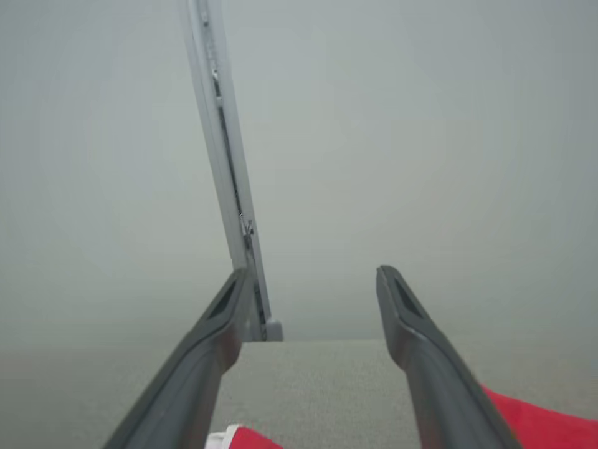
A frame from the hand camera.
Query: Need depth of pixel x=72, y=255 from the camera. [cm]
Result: Roughly 77.9 cm
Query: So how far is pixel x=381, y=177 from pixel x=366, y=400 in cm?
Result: Roughly 42.8 cm
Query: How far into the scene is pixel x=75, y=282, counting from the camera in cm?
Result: Roughly 80.1 cm
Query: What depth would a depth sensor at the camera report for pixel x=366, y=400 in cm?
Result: Roughly 32.2 cm
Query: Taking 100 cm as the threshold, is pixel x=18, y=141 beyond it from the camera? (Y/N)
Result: N
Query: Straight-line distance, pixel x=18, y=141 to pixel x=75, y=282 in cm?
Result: Roughly 35.2 cm
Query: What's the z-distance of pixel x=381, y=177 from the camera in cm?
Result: Roughly 62.3 cm
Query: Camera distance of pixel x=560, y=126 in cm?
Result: Roughly 53.9 cm
